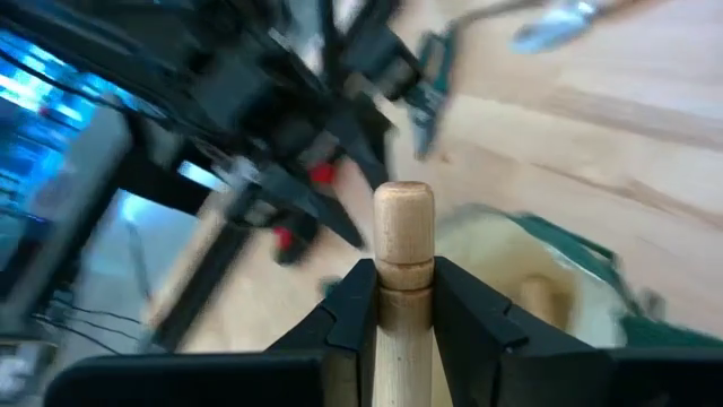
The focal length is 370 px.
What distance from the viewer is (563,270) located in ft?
0.86

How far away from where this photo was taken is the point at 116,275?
3.14 metres

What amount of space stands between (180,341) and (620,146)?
587mm

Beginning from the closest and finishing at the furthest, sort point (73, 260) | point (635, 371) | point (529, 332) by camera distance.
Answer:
point (635, 371)
point (529, 332)
point (73, 260)

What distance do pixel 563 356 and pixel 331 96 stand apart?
0.24 meters

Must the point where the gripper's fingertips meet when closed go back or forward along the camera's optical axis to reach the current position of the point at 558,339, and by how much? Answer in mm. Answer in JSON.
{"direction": "back", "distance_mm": 49}

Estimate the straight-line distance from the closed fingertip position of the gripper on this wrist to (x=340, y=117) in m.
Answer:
0.15

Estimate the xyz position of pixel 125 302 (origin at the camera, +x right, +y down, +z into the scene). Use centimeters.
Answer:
(-184.6, 73.8, 280.6)

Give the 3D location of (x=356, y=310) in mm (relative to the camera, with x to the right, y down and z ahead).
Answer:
(-2, 20, 72)

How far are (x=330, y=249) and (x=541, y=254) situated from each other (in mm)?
227

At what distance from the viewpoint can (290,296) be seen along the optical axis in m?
0.43

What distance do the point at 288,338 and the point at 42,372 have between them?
4.53m

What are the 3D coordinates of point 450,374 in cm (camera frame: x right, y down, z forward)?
(2.0, 3.9, 8.4)

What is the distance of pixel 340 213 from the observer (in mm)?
250

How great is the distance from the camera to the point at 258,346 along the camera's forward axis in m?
0.44

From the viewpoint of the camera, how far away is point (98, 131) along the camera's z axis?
2.778ft

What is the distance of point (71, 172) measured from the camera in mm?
857

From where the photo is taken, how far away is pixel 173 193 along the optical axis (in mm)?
780

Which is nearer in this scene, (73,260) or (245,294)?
(245,294)

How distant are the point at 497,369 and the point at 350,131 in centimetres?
19.8

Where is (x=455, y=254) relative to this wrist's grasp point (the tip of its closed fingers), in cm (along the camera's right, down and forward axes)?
(7.0, 2.3, 21.0)

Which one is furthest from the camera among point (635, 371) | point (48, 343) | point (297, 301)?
point (48, 343)

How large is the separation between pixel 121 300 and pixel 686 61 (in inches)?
137.36

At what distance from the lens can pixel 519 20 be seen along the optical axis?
0.37 m

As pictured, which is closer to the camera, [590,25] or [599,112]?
[599,112]

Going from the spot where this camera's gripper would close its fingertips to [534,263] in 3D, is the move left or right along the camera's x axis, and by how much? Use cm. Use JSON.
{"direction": "right", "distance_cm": 11.8}

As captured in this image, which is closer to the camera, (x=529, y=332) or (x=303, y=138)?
(x=529, y=332)
